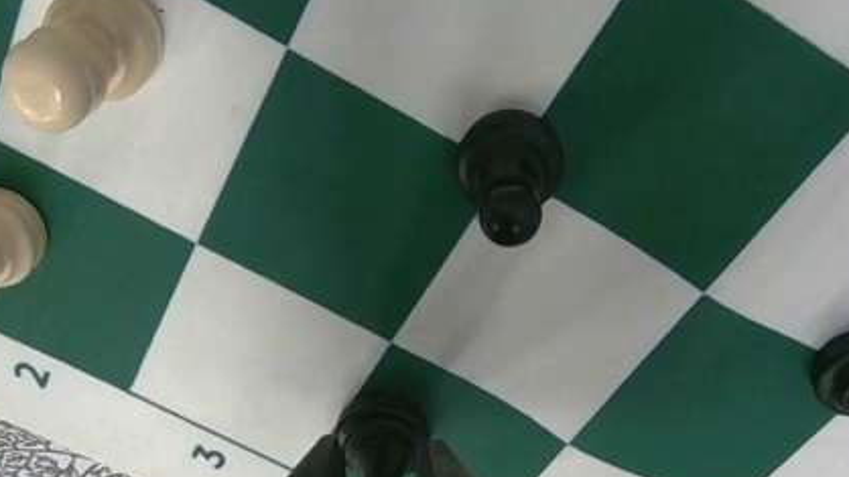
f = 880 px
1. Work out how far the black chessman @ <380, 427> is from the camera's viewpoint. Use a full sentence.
Measured from the camera, the black chessman @ <380, 427> is 15.8cm away.
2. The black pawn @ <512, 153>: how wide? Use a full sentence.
From the image, the width of the black pawn @ <512, 153> is estimated at 1.5cm.
